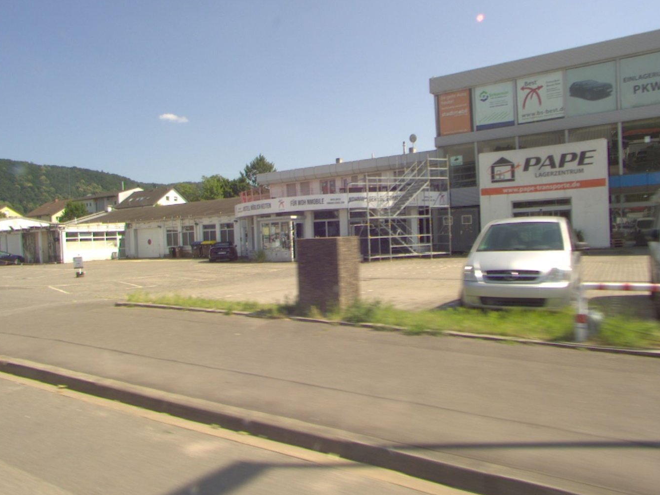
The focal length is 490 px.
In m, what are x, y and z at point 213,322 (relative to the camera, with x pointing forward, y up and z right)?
(7.53, -1.12, -1.81)

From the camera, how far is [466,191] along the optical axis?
30.8 m

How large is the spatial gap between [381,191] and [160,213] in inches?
1281

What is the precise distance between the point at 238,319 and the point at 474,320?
3.55 meters

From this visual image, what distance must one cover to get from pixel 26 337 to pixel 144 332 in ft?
6.10

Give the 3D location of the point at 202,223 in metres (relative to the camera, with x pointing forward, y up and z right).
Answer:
(46.07, 2.22, -12.16)

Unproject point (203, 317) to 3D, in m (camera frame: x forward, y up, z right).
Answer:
(7.98, -1.10, -2.07)

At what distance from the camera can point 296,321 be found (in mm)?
7362

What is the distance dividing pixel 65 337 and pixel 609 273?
15.7 meters

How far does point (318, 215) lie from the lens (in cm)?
3049

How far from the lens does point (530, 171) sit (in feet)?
91.1

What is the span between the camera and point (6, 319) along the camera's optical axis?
8.78 meters

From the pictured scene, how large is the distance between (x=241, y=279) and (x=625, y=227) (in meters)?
22.3

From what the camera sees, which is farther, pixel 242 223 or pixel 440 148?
pixel 242 223

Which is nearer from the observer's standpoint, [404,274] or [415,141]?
[404,274]

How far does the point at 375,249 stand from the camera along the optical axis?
1125 inches

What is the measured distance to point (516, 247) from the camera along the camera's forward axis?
9.22 meters

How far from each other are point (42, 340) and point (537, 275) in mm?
7258

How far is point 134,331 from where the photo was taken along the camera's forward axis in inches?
282

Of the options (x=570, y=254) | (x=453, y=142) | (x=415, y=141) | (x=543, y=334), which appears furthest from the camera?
(x=415, y=141)

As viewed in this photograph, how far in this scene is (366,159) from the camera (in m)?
35.7

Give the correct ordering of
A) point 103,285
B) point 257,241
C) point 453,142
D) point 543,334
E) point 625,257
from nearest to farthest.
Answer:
point 543,334
point 103,285
point 625,257
point 453,142
point 257,241

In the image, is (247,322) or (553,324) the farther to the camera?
(247,322)
